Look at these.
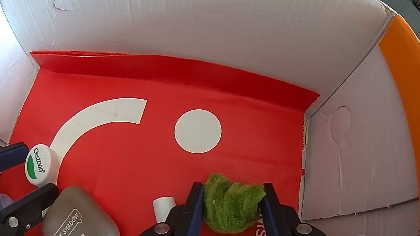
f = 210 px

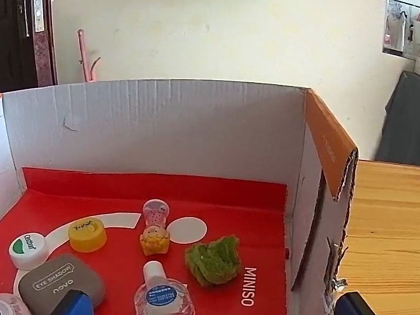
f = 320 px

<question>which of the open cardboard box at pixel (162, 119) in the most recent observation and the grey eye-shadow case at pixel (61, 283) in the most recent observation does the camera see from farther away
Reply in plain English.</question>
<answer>Of the open cardboard box at pixel (162, 119) in the most recent observation and the grey eye-shadow case at pixel (61, 283) in the most recent observation, the more distant from the viewpoint is the open cardboard box.</answer>
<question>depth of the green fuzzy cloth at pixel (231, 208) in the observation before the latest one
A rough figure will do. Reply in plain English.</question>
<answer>Along the camera's viewing axis, the green fuzzy cloth at pixel (231, 208) in the observation before the latest one is 10 cm out.</answer>
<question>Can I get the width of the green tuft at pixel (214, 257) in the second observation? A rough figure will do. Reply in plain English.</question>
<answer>A grasp on the green tuft at pixel (214, 257) in the second observation requires a jaw opening of about 3 cm.</answer>
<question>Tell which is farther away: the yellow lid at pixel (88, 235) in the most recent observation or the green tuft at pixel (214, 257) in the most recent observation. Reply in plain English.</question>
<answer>Comparing the yellow lid at pixel (88, 235) in the most recent observation with the green tuft at pixel (214, 257) in the most recent observation, the object at greater depth is the yellow lid.</answer>
